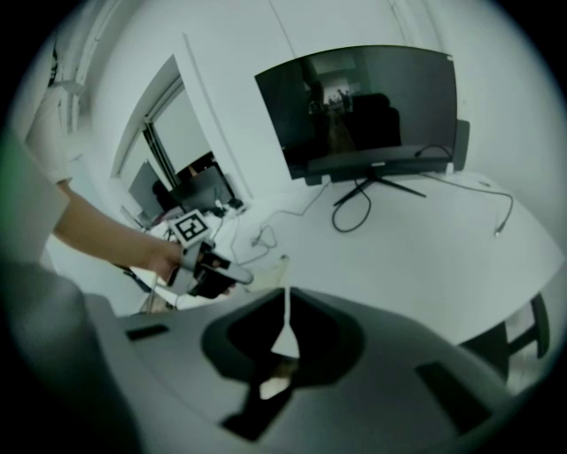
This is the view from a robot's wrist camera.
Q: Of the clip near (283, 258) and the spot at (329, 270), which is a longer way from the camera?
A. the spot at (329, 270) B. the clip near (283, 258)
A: B
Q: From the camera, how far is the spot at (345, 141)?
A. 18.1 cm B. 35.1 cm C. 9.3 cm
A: B
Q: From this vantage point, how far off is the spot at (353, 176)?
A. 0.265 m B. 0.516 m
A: B
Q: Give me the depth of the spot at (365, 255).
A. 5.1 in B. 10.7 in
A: B
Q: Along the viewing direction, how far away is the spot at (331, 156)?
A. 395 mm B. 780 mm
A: A
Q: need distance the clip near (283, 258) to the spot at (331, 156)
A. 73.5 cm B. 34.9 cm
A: B
